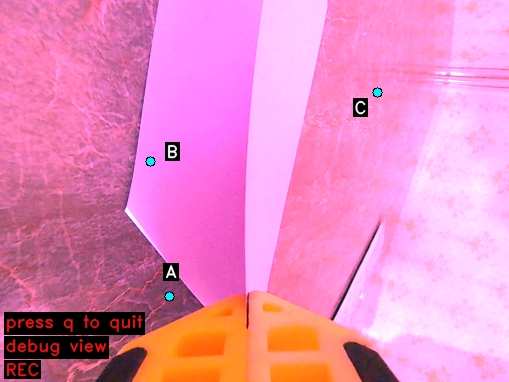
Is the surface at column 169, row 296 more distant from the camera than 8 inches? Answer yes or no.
no

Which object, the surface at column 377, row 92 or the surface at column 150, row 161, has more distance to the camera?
surface at column 377, row 92

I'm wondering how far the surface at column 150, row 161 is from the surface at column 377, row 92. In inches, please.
9.7

